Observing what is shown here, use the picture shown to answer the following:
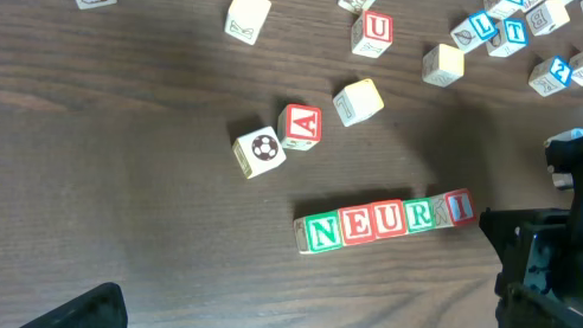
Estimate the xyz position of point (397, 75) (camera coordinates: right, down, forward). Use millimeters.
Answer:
(111, -92, 397)

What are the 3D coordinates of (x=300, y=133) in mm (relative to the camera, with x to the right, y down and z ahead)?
(8, -25, 316)

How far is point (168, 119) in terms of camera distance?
0.320 meters

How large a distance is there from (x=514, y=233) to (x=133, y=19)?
362 millimetres

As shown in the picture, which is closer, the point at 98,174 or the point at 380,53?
the point at 98,174

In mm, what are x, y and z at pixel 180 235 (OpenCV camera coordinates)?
(-85, 55, 301)

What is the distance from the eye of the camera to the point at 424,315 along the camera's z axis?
34.3 centimetres

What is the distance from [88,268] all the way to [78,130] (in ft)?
0.337

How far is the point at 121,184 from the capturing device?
0.298m

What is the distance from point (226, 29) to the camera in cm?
34.6

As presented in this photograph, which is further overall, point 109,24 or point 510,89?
point 510,89

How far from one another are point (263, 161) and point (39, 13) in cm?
21.1

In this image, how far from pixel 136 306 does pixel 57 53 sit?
203 mm

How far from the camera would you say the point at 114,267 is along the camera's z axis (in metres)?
0.283

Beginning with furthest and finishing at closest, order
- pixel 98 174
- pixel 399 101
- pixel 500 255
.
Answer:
pixel 399 101 > pixel 500 255 > pixel 98 174

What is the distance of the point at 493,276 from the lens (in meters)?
0.374

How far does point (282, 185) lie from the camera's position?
0.334 meters

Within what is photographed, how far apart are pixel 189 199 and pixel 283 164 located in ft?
0.279

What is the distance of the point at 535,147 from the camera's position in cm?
43.0

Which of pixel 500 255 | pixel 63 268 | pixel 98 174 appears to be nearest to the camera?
pixel 63 268

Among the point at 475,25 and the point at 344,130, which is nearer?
the point at 344,130

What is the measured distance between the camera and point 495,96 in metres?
0.430

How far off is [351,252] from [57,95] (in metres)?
0.268
